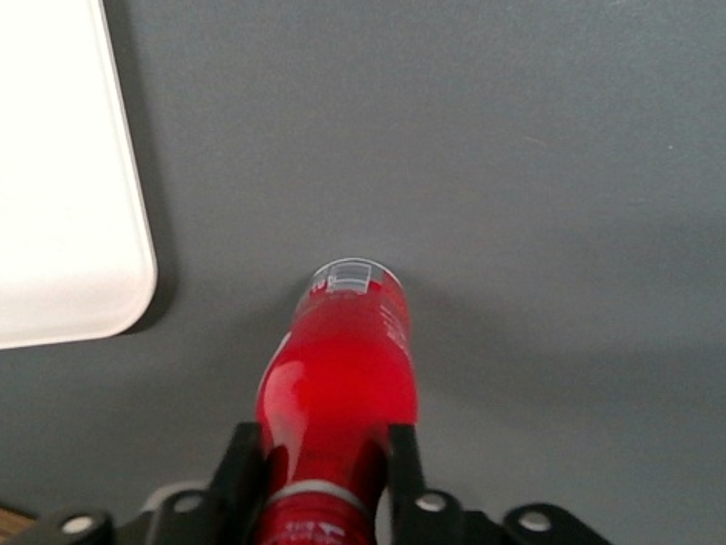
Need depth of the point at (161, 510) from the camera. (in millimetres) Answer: About 107 mm.
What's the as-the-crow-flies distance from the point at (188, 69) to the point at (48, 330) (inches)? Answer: About 5.9 in.
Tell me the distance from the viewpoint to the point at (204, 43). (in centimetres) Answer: About 26.5 cm.
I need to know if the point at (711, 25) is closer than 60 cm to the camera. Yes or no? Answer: Yes.
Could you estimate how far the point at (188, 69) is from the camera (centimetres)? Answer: About 26.8 cm.
